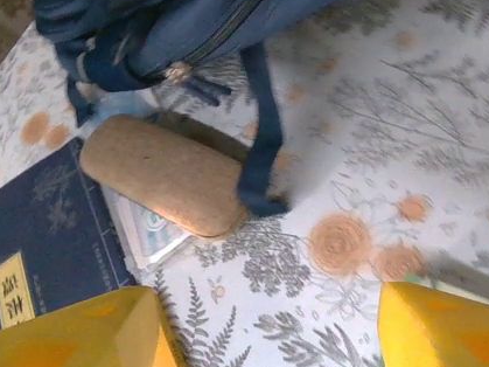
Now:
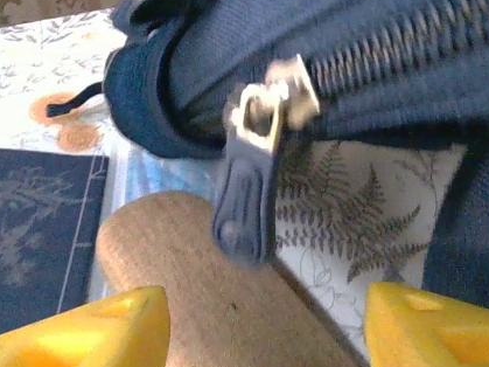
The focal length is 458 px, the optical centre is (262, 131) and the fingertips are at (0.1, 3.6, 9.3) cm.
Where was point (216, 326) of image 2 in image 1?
[144, 172]
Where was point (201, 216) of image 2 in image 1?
[120, 124]
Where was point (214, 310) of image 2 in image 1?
[137, 164]
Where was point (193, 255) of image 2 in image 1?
[120, 146]
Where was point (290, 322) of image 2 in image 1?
[172, 147]
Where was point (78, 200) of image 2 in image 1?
[75, 169]
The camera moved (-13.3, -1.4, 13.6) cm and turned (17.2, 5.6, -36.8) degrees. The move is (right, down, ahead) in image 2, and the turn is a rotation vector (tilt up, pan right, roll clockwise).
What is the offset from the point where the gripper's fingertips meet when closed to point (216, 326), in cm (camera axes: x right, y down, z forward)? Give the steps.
Same point in image 1: (144, 172)
Lens distortion: small
With the camera's turn undone = (144, 172) rotated by (-17.2, -5.6, 36.8) degrees = (45, 209)
Shift in x = 45 − 216 = -171 px
Pixels from centre = 45 − 262 = -217 px
Depth = (focal length × move right − pixels from centre × move ahead) / shift = (458 × (-13.3) − (-217) × 13.6) / (-171) = (-6091.4 − (-2951.2)) / (-171) = -3140.2 / (-171) = 18.4 cm
Right of the camera = (x − centre x) × depth / focal length = (216 − 262) × 18.4 / 458 = -1.8 cm
Down from the camera = (y − centre y) × depth / focal length = (326 − 131) × 18.4 / 458 = 7.8 cm
From the fingertips = (right, down, depth) − fingertips = (-1.8, 7.8, 18.4) − (0.1, 3.6, 9.3) = (-1.9, 4.2, 9.1) cm
Between the fingers? no
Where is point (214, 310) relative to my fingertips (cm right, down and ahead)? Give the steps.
Same point in image 1: (137, 164)
Lens distortion: small
With the camera's turn undone = (137, 164) rotated by (-17.2, -5.6, 36.8) degrees = (45, 198)
Shift in x = 45 − 214 = -169 px
Pixels from centre = 45 − 262 = -217 px
Depth = (focal length × move right − pixels from centre × move ahead) / shift = (458 × (-13.3) − (-217) × 13.6) / (-169) = (-6091.4 − (-2951.2)) / (-169) = -3140.2 / (-169) = 18.6 cm
Right of the camera = (x − centre x) × depth / focal length = (214 − 262) × 18.6 / 458 = -1.9 cm
Down from the camera = (y − centre y) × depth / focal length = (310 − 131) × 18.6 / 458 = 7.3 cm
From the fingertips = (right, down, depth) − fingertips = (-1.9, 7.3, 18.6) − (0.1, 3.6, 9.3) = (-2.0, 3.7, 9.3) cm
Between the fingers? no
